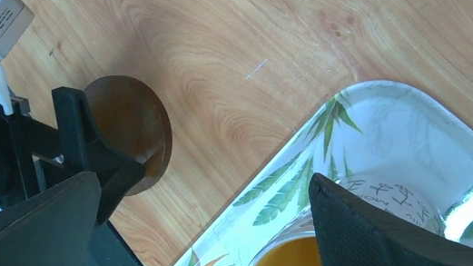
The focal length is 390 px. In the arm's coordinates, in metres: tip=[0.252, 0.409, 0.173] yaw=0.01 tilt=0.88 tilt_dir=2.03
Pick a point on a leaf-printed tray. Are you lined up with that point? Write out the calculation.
Leaf-printed tray: pixel (383, 132)
Where the gripper would land if lowered vertically: (300, 141)
Gap right in the picture ≈ 0.052 m
Gap up in the picture ≈ 0.008 m
Picture right, in the arm's axes = (cos(yaw), sin(yaw)) = (cos(0.01), sin(0.01)) = (1.000, 0.010)
Picture up, in the arm's axes = (-sin(yaw), cos(yaw)) = (-0.010, 1.000)
Move = gap right · picture right + gap up · picture up = 0.052 · (1.000, 0.010) + 0.008 · (-0.010, 1.000) = (0.052, 0.009) m
Target = tip + move = (0.252, 0.409) + (0.052, 0.009) = (0.304, 0.418) m
Distance to move = √(0.052² + 0.009²) = 0.053 m
Lined up (within 0.02 m)? 0.053 ≥ 0.02, so no
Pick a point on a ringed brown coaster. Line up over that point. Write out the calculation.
Ringed brown coaster: pixel (126, 106)
Where the gripper would land if lowered vertically: (300, 141)
Gap right in the picture ≈ -0.154 m
Gap up in the picture ≈ 0.022 m
Picture right, in the arm's axes = (cos(yaw), sin(yaw)) = (cos(0.01), sin(0.01)) = (1.000, 0.010)
Picture up, in the arm's axes = (-sin(yaw), cos(yaw)) = (-0.010, 1.000)
Move = gap right · picture right + gap up · picture up = -0.154 · (1.000, 0.010) + 0.022 · (-0.010, 1.000) = (-0.154, 0.020) m
Target = tip + move = (0.252, 0.409) + (-0.154, 0.020) = (0.098, 0.429) m
Distance to move = √((-0.154)² + 0.020²) = 0.155 m
Lined up already (within 0.02 m)? 0.155 ≥ 0.02, so no
